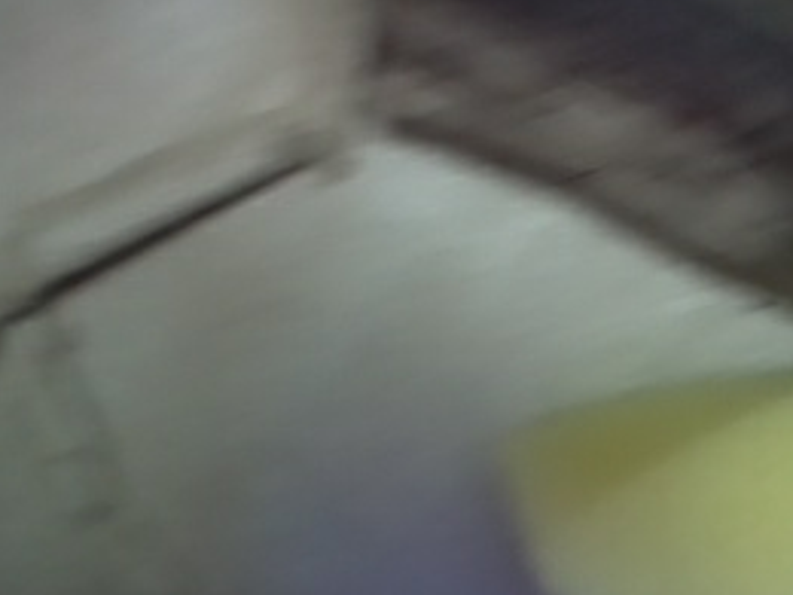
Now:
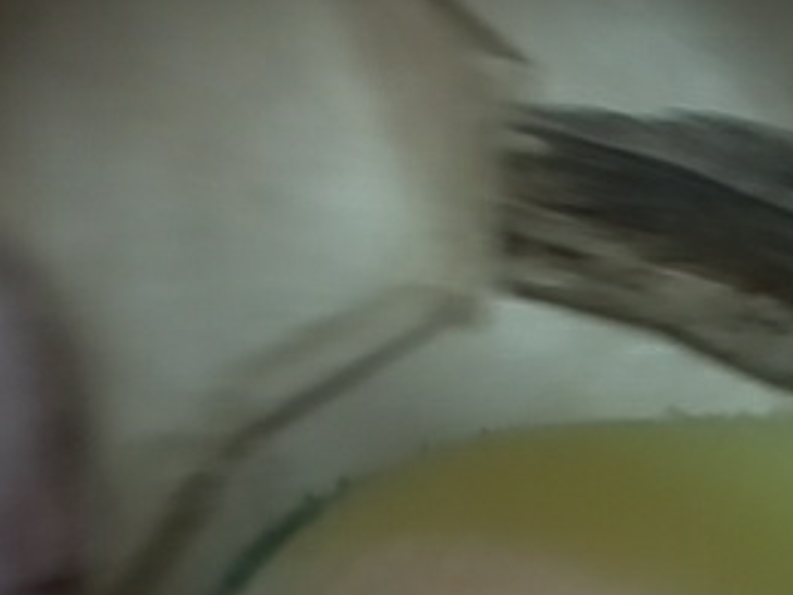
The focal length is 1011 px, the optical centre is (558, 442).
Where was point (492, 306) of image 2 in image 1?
[360, 151]
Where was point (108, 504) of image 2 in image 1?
out of view
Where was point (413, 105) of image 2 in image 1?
out of view
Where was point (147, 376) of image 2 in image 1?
out of view
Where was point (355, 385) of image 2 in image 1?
[176, 239]
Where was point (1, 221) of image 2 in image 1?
out of view
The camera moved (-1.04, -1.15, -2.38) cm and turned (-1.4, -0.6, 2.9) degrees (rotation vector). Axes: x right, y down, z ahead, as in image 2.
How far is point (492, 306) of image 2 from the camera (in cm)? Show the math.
Match in image 1: (360, 151)
Lens distortion: small
Corrected for the turn = (360, 151) rotated by (1.4, 0.6, -2.9) degrees = (354, 135)
Shift in y = 135 - 306 = -171 px
Pixels from centre = 135 - 442 = -307 px
Depth = (focal length * move down - pixels from centre * move ahead) / shift = (1011 * (-1.15) - (-307) * (-2.38)) / (-171) = (-1162.65 - 730.66) / (-171) = -1893.31 / (-171) = 11.1 cm
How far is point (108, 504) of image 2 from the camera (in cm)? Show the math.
Match in image 1: out of view, so can't triangulate
Depth by eye: about 10.6 cm
